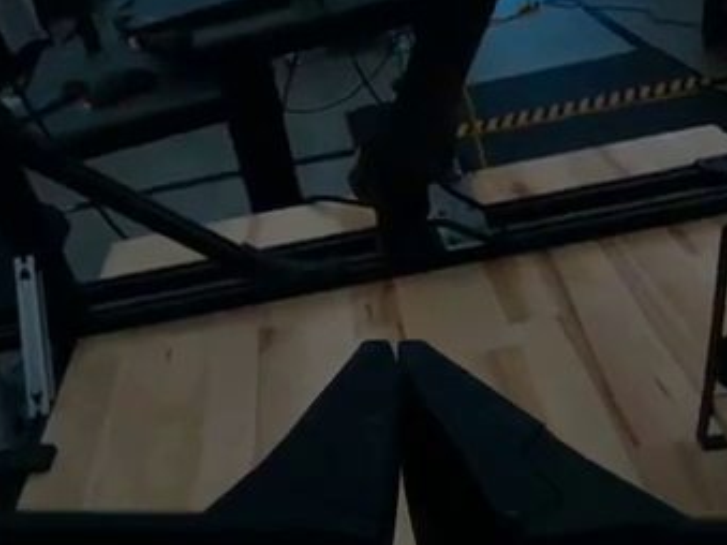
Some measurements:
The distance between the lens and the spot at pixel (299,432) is 7 centimetres.
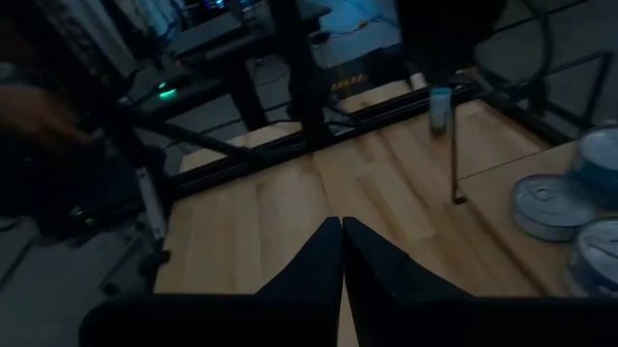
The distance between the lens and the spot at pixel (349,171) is 62 centimetres.
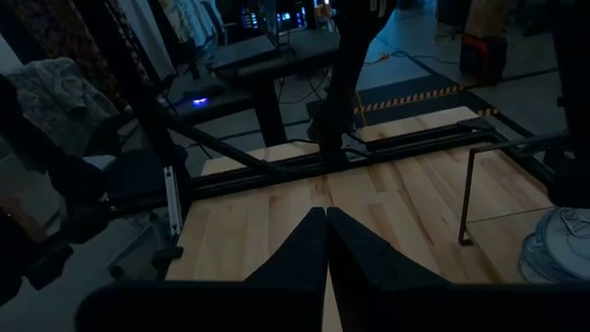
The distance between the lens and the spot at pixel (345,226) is 9 centimetres.
